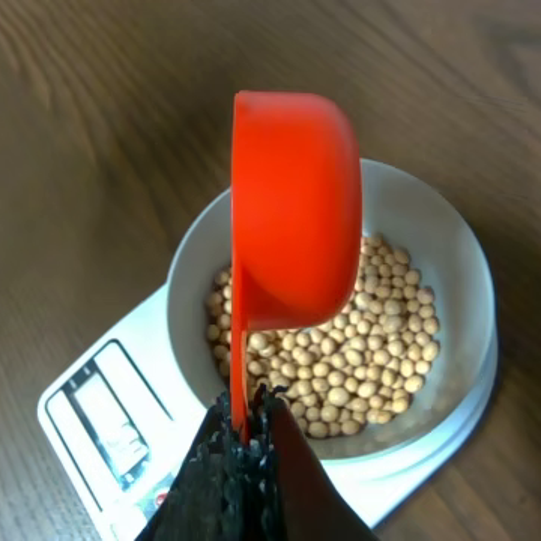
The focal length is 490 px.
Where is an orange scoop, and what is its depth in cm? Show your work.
Pixel: (296, 187)
Opposite edges: (234, 266), (356, 267)
Size in pixels = √((356 - 234)² + (267 - 266)²) = 122 px
Physical size ≈ 2.8 cm
Distance from the camera = focal length · physical size / size in pixels = 490 · 2.8 / 122 = 11.2 cm
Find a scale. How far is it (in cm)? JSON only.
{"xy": [120, 408], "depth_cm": 24.9}
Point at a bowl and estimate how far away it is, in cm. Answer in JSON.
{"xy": [408, 212], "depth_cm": 20.0}
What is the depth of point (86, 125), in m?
0.360
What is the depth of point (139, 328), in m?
0.261
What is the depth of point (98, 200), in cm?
33.0
